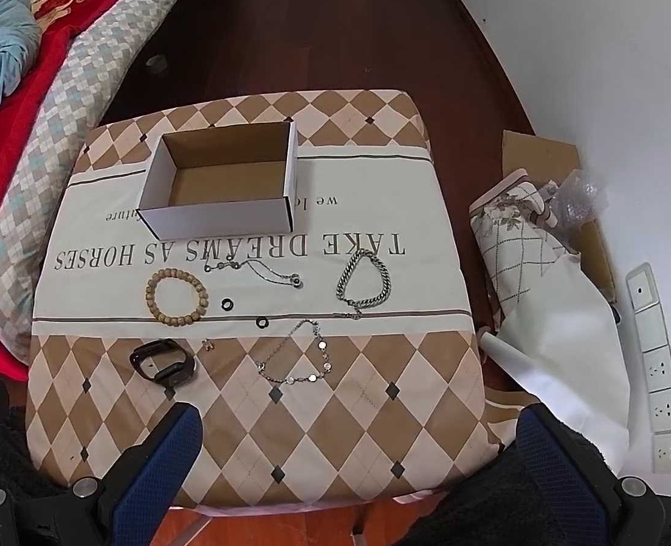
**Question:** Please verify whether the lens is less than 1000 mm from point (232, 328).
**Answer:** yes

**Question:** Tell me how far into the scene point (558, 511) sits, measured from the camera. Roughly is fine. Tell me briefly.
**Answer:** I'd estimate 69 mm.

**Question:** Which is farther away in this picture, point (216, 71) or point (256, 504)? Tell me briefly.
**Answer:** That would be point (216, 71).

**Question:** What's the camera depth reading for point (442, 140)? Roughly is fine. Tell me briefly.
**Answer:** It's about 1127 mm away.

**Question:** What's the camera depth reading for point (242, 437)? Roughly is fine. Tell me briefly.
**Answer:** Point (242, 437) sits about 351 mm away.

